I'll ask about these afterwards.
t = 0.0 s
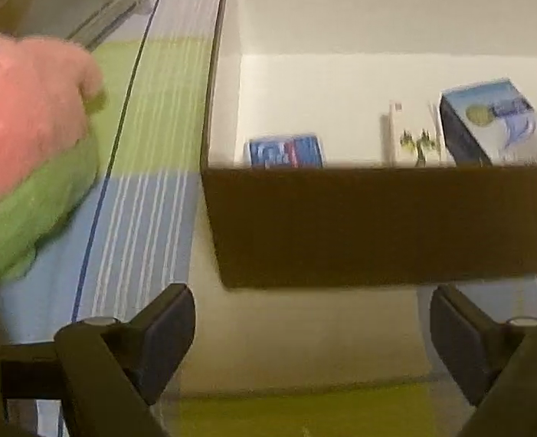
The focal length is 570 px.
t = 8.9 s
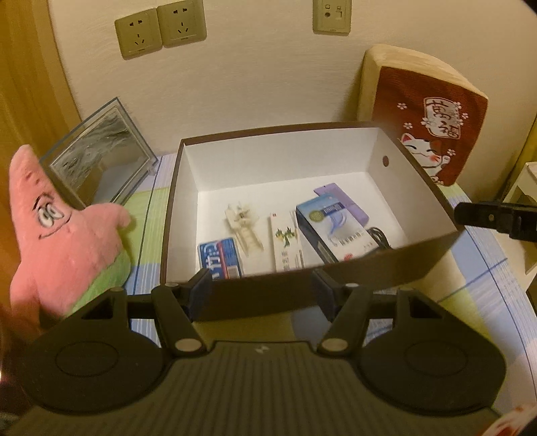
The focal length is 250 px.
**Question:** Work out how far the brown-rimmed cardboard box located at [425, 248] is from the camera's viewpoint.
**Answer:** approximately 23.2 cm

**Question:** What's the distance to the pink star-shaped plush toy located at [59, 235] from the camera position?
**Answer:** approximately 22.0 cm

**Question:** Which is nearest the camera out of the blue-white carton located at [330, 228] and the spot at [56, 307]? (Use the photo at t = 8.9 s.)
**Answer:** the spot at [56, 307]

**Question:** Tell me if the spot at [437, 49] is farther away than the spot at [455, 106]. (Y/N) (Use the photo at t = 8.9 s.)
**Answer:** Y

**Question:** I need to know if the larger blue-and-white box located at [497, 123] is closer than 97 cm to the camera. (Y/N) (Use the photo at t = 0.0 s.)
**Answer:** Y

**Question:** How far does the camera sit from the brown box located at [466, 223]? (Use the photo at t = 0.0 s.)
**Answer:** approximately 30.2 cm

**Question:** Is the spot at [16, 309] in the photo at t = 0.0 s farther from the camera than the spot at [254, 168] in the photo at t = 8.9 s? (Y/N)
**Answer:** N

